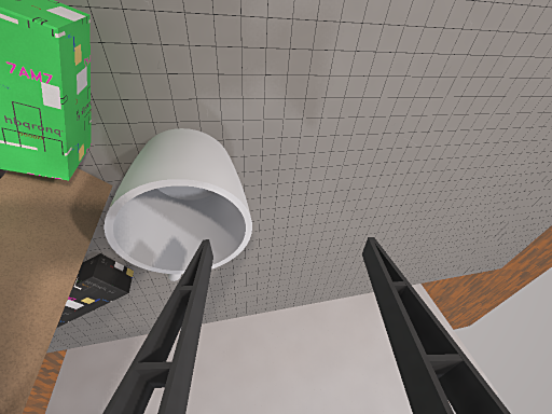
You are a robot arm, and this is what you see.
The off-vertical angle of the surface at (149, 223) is 5°.
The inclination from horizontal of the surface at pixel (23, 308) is 90°.
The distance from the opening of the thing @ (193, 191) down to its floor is 2.8 inches.
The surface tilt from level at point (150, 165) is 86°.
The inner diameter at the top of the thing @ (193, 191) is 3.0 inches.
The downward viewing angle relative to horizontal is 45°.
